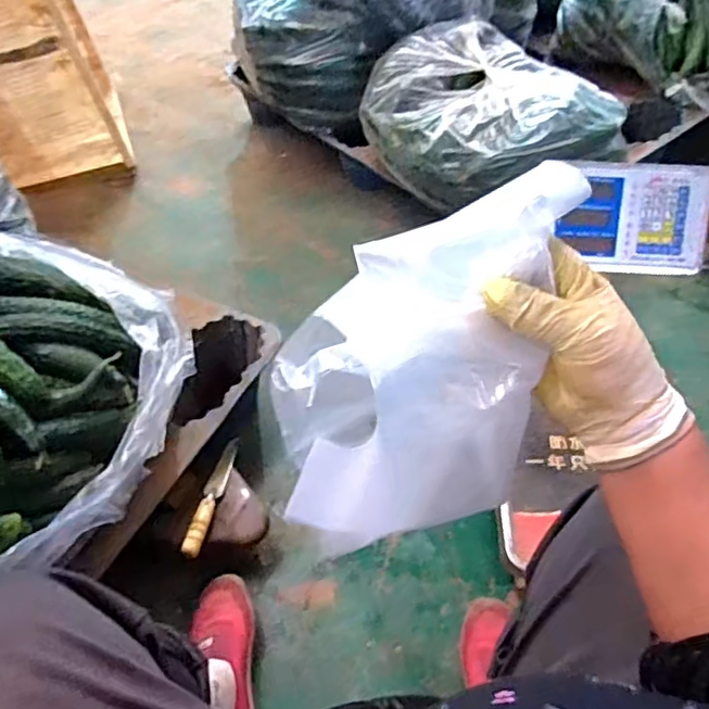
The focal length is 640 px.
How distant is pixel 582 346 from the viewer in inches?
13.30

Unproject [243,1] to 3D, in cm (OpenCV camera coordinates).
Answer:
(-25.3, -80.5, 148.8)

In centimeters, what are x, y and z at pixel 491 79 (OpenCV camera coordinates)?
(25.8, -51.6, 121.7)

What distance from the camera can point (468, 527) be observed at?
967 mm

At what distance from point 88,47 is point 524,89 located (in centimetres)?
123.7

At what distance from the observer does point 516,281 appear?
13.52 inches

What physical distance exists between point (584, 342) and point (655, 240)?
675 mm

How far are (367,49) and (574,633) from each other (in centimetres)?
126.7

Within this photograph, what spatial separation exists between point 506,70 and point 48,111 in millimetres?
1012

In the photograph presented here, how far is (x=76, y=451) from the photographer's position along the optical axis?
745mm

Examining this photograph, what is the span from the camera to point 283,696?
2.591 feet

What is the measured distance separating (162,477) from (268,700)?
324 mm

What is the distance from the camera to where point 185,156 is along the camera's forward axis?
1723mm

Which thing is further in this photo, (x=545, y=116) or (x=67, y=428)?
(x=545, y=116)

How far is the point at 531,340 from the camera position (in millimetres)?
348

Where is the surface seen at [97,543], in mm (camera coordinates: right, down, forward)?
(-327, 241, 806)

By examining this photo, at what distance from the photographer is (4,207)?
1131 millimetres

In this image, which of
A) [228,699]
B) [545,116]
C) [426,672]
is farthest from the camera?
[545,116]

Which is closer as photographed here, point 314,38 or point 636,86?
point 314,38

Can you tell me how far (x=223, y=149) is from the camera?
5.777 feet

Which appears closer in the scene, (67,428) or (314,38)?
(67,428)

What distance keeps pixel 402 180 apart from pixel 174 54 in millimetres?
1404

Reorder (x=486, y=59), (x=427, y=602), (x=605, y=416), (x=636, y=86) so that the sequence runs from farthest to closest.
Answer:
(x=636, y=86)
(x=486, y=59)
(x=427, y=602)
(x=605, y=416)
